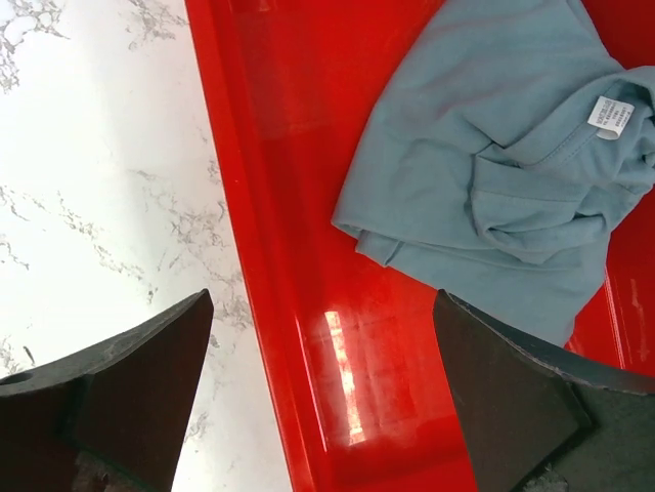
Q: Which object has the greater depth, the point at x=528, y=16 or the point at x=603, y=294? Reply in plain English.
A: Checking the point at x=528, y=16 against the point at x=603, y=294, the farther from the camera turns out to be the point at x=603, y=294.
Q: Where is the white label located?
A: On the blue-grey fabric
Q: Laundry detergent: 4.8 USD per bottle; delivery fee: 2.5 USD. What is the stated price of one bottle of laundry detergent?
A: 4.8 USD
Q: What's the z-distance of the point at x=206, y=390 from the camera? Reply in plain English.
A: Relative to the camera, the point at x=206, y=390 sits at a depth of 29.1 centimeters.
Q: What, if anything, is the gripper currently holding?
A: The gripper is not holding anything.
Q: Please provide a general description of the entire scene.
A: A red, glossy container rests on a white surface with grey marbled veining, and a blue-grey piece of fabric with a white label lies inside it. Two dark gripper fingers extend into view from the lower left and lower right. Light reflects off the bottom of the container.
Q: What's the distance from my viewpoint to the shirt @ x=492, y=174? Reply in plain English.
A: The camera sees the shirt @ x=492, y=174 at a depth of 27.1 centimeters.
